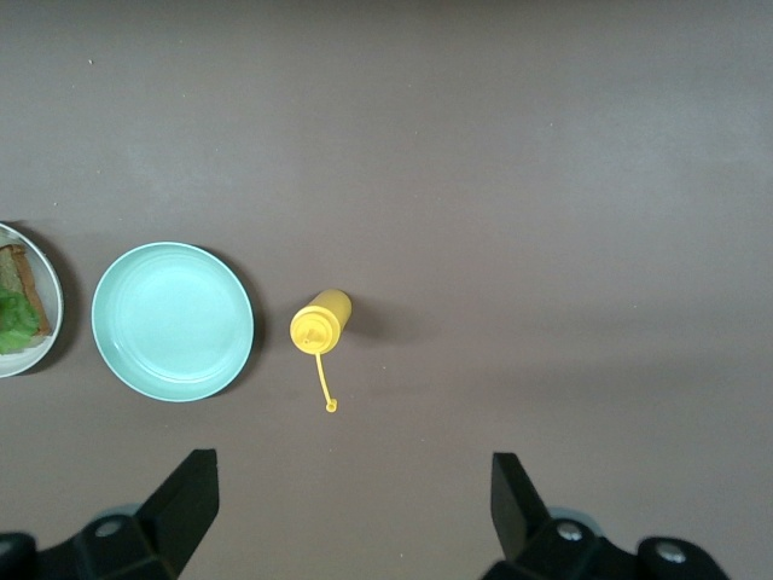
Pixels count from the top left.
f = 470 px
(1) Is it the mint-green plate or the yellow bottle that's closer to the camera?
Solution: the yellow bottle
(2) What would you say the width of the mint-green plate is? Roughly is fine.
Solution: ~8 inches
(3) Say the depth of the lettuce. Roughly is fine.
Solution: ~22 inches
